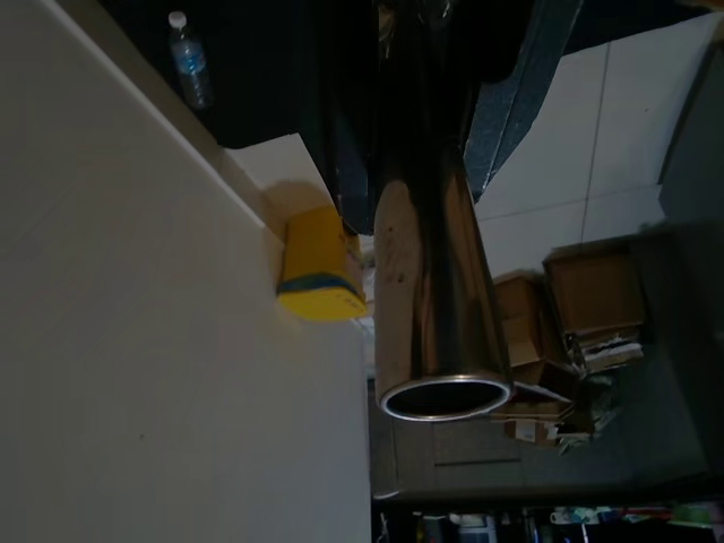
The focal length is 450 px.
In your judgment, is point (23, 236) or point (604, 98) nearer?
point (23, 236)

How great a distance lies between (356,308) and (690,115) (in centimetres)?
78.4

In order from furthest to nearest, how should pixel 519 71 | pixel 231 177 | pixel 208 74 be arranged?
pixel 231 177
pixel 208 74
pixel 519 71

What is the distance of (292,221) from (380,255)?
1066 millimetres

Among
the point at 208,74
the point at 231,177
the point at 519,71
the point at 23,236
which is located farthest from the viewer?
the point at 231,177

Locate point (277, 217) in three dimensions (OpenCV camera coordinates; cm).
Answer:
(-21.0, -15.1, 108.2)

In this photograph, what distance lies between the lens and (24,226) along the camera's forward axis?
19.60 inches

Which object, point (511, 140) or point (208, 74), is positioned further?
point (208, 74)

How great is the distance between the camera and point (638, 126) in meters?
0.898

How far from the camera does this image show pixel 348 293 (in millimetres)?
989

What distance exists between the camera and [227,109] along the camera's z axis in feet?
2.672

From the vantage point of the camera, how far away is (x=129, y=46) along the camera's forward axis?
686 mm

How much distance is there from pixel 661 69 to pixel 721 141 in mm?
170

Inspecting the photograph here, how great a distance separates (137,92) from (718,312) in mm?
1126

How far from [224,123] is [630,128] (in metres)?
0.814

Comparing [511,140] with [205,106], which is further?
[205,106]

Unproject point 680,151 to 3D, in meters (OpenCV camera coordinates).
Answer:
(0.654, -0.266, 0.909)

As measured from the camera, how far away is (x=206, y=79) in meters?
0.726

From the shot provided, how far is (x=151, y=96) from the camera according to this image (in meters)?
0.727

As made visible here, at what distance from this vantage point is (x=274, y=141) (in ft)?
2.953

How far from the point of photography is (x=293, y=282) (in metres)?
1.014

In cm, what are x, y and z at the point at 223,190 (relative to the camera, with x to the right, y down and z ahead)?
(-28.8, -18.2, 90.5)

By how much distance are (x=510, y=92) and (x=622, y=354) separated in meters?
1.362
